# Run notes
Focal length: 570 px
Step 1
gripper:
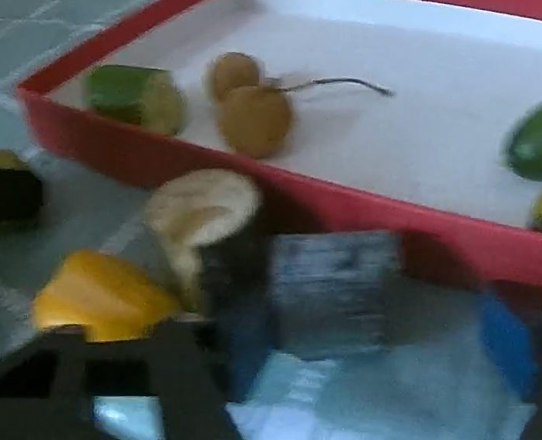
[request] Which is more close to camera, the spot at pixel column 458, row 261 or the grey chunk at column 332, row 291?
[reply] grey chunk at column 332, row 291
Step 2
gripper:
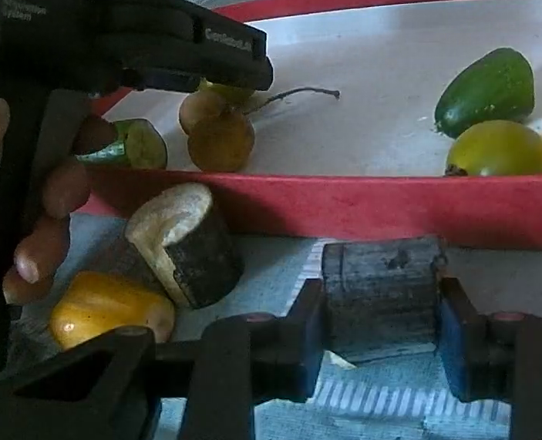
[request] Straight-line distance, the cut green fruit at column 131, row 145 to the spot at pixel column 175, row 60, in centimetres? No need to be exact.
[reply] 9
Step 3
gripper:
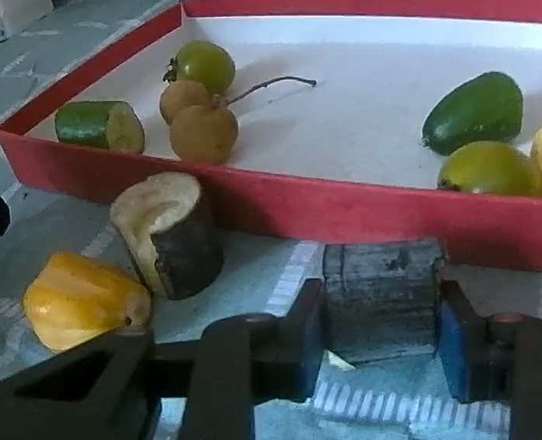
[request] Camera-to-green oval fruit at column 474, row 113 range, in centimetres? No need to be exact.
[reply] 22
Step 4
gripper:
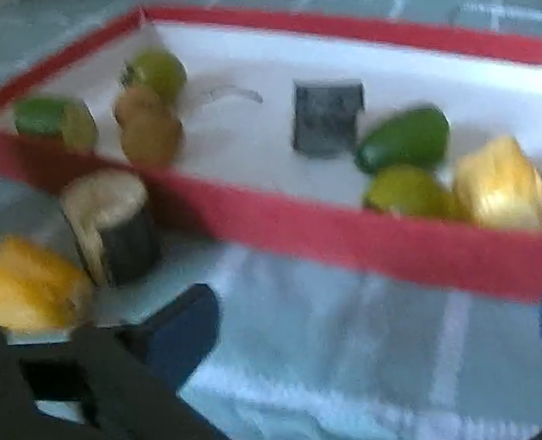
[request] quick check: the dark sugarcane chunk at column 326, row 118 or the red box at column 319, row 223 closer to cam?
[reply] red box
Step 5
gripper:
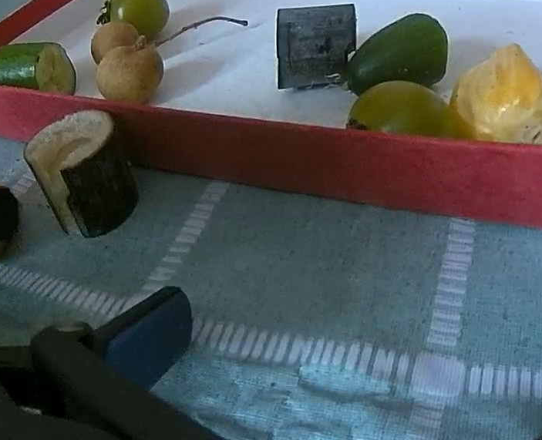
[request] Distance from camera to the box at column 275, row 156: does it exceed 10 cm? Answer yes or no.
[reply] yes
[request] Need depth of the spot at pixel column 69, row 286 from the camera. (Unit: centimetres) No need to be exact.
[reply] 19
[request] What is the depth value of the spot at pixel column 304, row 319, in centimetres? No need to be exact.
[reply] 16
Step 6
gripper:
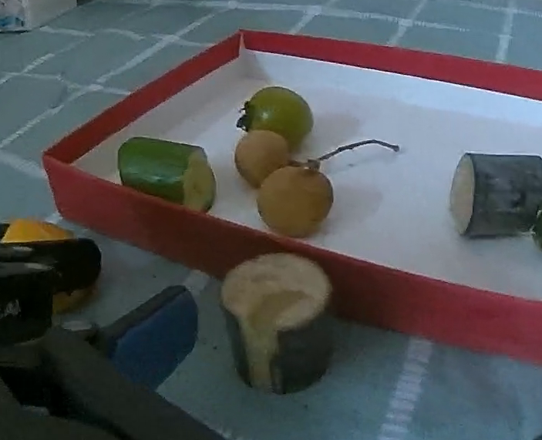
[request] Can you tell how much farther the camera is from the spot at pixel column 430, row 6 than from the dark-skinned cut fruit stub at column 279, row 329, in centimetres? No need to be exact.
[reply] 37
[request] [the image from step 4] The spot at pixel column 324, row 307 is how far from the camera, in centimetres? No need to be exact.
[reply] 21
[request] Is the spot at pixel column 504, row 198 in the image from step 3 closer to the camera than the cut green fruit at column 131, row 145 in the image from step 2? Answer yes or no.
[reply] yes
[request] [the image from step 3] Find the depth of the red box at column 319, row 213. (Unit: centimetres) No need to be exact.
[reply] 20
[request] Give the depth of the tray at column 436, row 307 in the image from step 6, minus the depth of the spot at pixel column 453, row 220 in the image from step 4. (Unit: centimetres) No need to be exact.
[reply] -3
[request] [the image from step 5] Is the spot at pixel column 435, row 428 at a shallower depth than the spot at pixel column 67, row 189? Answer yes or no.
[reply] yes
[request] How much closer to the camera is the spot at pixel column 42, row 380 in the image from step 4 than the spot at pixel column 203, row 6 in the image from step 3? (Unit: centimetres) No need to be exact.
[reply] 31
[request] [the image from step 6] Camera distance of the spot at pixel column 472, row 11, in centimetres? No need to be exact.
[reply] 53
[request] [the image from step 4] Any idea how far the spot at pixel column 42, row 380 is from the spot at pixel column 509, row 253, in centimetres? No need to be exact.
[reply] 15
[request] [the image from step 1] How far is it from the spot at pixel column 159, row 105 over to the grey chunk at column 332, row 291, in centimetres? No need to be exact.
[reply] 14
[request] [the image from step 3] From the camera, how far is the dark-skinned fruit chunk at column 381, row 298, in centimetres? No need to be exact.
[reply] 13
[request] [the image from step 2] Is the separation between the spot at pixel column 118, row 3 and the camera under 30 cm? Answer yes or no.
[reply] yes
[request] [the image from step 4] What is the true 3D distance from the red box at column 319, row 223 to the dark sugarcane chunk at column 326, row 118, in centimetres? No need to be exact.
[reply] 7
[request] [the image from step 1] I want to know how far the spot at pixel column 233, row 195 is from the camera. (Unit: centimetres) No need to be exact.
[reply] 17
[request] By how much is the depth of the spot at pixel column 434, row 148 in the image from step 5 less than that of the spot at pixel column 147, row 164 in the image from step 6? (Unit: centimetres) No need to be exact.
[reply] 8
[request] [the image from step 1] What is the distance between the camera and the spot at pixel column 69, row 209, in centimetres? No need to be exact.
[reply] 23
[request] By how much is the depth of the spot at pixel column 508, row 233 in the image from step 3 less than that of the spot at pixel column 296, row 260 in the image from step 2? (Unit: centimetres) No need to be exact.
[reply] 5
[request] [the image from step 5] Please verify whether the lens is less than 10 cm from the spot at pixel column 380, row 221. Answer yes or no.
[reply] no
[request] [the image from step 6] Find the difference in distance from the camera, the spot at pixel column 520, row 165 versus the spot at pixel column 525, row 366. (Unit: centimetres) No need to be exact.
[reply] 4
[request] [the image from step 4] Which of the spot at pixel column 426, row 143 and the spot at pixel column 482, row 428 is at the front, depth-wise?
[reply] spot at pixel column 482, row 428
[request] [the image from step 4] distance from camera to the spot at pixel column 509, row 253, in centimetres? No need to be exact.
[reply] 18
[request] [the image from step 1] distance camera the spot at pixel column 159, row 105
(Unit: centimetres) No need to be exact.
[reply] 24
